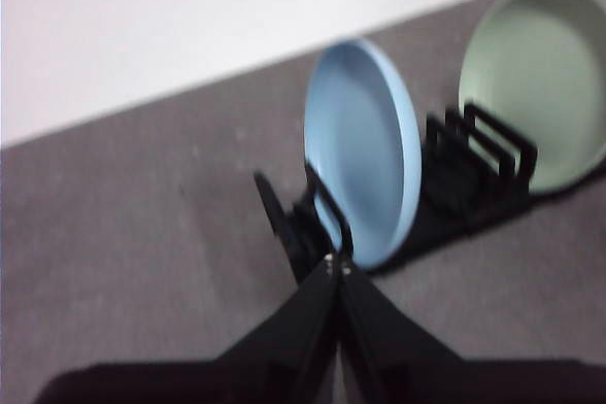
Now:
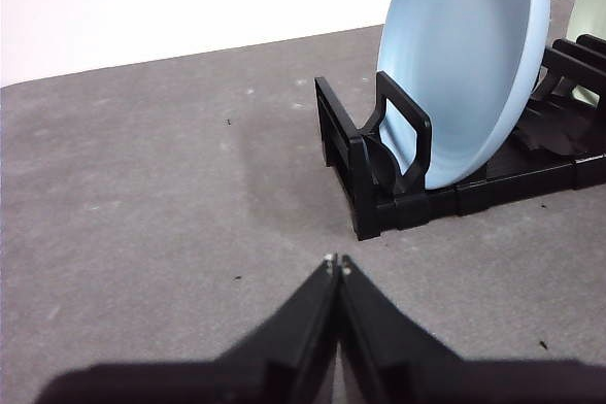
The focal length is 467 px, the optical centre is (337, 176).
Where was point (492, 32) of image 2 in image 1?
[387, 140]
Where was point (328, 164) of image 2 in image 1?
[275, 234]
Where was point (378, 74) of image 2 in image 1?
[306, 163]
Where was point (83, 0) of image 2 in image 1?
[18, 74]
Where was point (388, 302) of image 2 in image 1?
on the gripper
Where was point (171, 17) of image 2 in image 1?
[106, 75]
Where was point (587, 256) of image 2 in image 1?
[476, 303]
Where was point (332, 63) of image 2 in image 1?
[267, 108]
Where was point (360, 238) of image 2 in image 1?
hidden
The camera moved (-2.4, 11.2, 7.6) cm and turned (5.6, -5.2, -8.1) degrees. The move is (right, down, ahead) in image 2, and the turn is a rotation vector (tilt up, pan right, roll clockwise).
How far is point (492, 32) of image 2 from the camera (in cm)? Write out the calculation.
In image 1: (387, 140)
Lens distortion: small
Without the rotation = (387, 140) rotated by (-5.6, 5.2, 8.1) degrees = (432, 196)
Shift in y = 196 - 32 = 164 px
Pixels from centre = 196 - 176 = 20 px
Depth = (focal length * move down - pixels from centre * move ahead) / shift = (467 * 11.2 - 20 * 7.6) / 164 = (5230.4 - 152) / 164 = 5078.4 / 164 = 31.0 cm
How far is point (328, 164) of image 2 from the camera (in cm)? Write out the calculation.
In image 1: (275, 234)
Lens distortion: small
Without the rotation = (275, 234) rotated by (-5.6, 5.2, 8.1) degrees = (306, 274)
Shift in y = 274 - 164 = 110 px
Pixels from centre = 274 - 176 = 98 px
Depth = (focal length * move down - pixels from centre * move ahead) / shift = (467 * 11.2 - 98 * 7.6) / 110 = (5230.4 - 744.8) / 110 = 4485.6 / 110 = 40.8 cm
